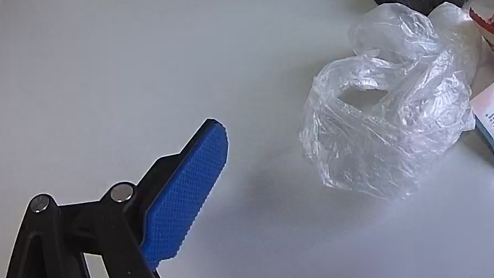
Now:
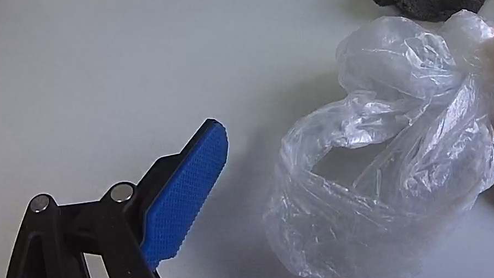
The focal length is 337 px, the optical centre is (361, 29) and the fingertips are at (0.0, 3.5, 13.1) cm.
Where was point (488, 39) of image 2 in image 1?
[464, 21]
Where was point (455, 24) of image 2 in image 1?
[438, 11]
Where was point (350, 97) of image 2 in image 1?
[360, 54]
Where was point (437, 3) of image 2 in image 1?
[427, 3]
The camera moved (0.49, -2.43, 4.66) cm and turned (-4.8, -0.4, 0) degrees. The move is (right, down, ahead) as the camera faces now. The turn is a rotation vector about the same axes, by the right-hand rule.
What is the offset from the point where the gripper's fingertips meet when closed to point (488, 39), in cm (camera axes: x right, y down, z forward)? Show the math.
Match in image 1: (464, 21)
Lens distortion: small
Without the rotation = (464, 21) rotated by (4.8, 0.4, 0) degrees = (467, -7)
Disparity in y = -7 − 39 = -46 px
Pixels from centre = -7 − 29 = -36 px
Depth = (focal length × move down − pixels from centre × move ahead) ÷ disparity = (337 × (-2.43) − (-36) × 4.66) ÷ (-46) = (-818.91 − (-167.76)) ÷ (-46) = -651.15 ÷ (-46) = 14.2 cm
Right of the camera ≈ 5.6 cm
Down from the camera ≈ 0.4 cm
Offset = (right, down, depth) − fingertips = (5.6, 0.4, 14.2) − (0.0, 3.5, 13.1) = (5.6, -3.1, 1.1) cm
Between the fingers? no
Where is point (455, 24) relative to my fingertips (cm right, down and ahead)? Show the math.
Match in image 1: (438, 11)
Lens distortion: small
Without the rotation = (438, 11) rotated by (4.8, 0.4, 0) degrees = (441, -18)
Disparity in y = -18 − 24 = -42 px
Pixels from centre = -18 − 29 = -47 px
Depth = (focal length × move down − pixels from centre × move ahead) ÷ disparity = (337 × (-2.43) − (-47) × 4.66) ÷ (-42) = (-818.91 − (-219.02)) ÷ (-42) = -599.89 ÷ (-42) = 14.3 cm
Right of the camera = (x − centre x) × depth ÷ focal length = (455 − 361) × 14.3 ÷ 337 = 4.0 cm
Down from the camera = (y − centre y) × depth ÷ focal length = (24 − 29) × 14.3 ÷ 337 = -0.2 cm
Offset = (right, down, depth) − fingertips = (4.0, -0.2, 14.3) − (0.0, 3.5, 13.1) = (4.0, -3.7, 1.2) cm
Between the fingers? no
